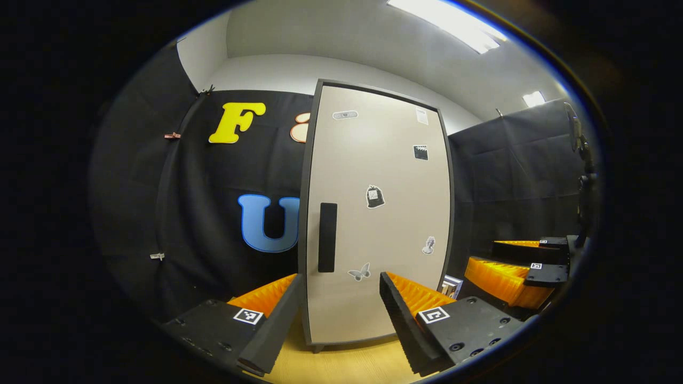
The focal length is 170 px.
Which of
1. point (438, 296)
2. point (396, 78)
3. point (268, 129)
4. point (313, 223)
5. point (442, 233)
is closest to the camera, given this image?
point (438, 296)

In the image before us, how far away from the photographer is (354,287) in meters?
0.317

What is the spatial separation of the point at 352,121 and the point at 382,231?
27.8 cm

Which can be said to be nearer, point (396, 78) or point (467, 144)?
point (467, 144)

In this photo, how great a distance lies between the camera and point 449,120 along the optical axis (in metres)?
1.667

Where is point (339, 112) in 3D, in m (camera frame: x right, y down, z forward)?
(-0.002, -0.215, 0.353)

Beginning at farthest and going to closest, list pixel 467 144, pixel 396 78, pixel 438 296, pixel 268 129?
pixel 396 78 → pixel 467 144 → pixel 268 129 → pixel 438 296

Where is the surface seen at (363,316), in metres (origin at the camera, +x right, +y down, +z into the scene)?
(0.055, 0.336, 0.314)

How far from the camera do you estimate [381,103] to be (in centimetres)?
37.4

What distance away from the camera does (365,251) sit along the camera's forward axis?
1.074 feet

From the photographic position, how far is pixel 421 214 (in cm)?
35.1

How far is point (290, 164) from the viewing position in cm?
80.8

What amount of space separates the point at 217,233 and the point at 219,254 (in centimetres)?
12.0

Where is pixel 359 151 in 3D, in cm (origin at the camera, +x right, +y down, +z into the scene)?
(4.0, -10.1, 34.6)

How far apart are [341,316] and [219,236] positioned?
680mm

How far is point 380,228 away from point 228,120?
96.2 cm

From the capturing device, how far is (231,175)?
0.698m

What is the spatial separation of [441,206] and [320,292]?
13.90 inches

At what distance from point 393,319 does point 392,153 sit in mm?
346

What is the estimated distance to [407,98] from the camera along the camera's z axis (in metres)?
0.387

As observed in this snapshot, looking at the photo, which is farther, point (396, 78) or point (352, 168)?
point (396, 78)

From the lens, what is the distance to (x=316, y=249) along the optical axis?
312 mm

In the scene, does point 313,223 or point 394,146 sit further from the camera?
point 394,146
